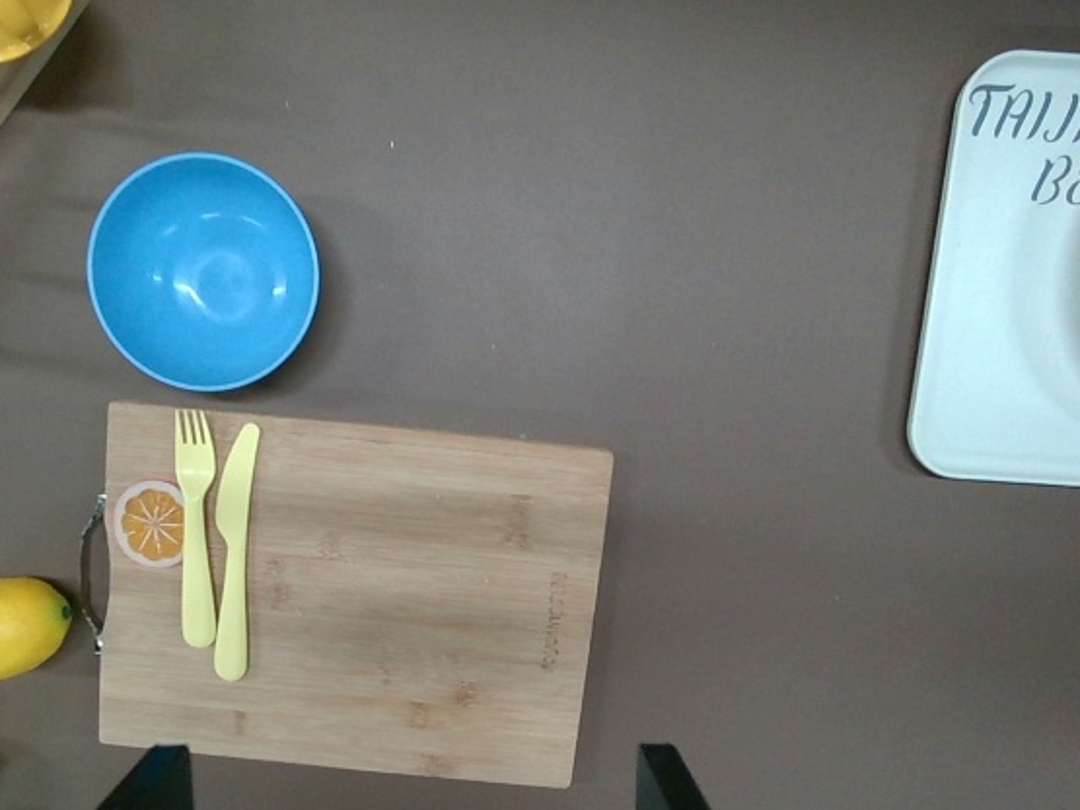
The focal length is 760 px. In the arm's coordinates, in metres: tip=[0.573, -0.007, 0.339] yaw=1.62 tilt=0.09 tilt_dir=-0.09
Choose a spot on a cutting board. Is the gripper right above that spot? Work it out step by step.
Cutting board: pixel (425, 573)
Where the gripper would land: (453, 483)
Offset right in the image ≈ -0.020 m
Offset up in the image ≈ -0.059 m
Image right, in the arm's axes = (cos(yaw), sin(yaw)) = (cos(1.62), sin(1.62)) = (-0.049, 0.999)
Image up, in the arm's axes = (-sin(yaw), cos(yaw)) = (-0.999, -0.049)
Move = offset right * image right + offset up * image up = -0.020 * (-0.049, 0.999) + (-0.059) * (-0.999, -0.049) = (0.060, -0.017) m
Goal = tip + move = (0.573, -0.007) + (0.060, -0.017) = (0.633, -0.024) m
Distance to move = sqrt(0.060^2 + (-0.017)^2) = 0.062 m
Lined up (within 0.02 m)? 0.062 >= 0.02, so no
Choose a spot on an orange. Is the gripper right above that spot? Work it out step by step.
Orange: pixel (148, 520)
Where the gripper would land: (453, 483)
Offset right in the image ≈ -0.198 m
Offset up in the image ≈ -0.019 m
Image right, in the arm's axes = (cos(yaw), sin(yaw)) = (cos(1.62), sin(1.62)) = (-0.049, 0.999)
Image up, in the arm's axes = (-sin(yaw), cos(yaw)) = (-0.999, -0.049)
Move = offset right * image right + offset up * image up = -0.198 * (-0.049, 0.999) + (-0.019) * (-0.999, -0.049) = (0.029, -0.197) m
Goal = tip + move = (0.573, -0.007) + (0.029, -0.197) = (0.602, -0.204) m
Distance to move = sqrt(0.029^2 + (-0.197)^2) = 0.199 m
Lined up (within 0.02 m)? 0.199 >= 0.02, so no
